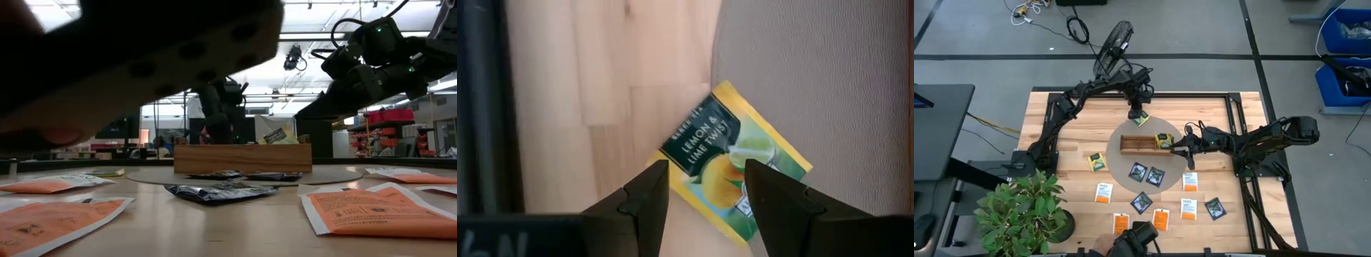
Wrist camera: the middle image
Is the yellow-green tea packet @ [728, 157] right of the gripper or left of it? Answer: Right.
From the camera, how far is the yellow-green tea packet @ [728, 157]? A rough figure will do. Answer: 5 inches.
